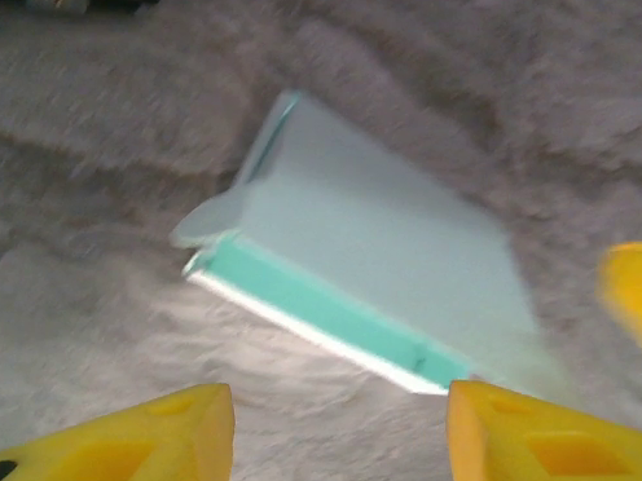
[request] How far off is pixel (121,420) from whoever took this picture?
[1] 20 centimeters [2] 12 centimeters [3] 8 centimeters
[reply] 3
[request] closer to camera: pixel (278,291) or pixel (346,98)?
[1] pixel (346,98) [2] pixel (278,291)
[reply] 2
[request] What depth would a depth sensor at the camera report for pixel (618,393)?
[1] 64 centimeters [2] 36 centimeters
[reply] 2
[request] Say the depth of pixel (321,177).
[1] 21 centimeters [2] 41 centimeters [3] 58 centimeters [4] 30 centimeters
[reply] 1
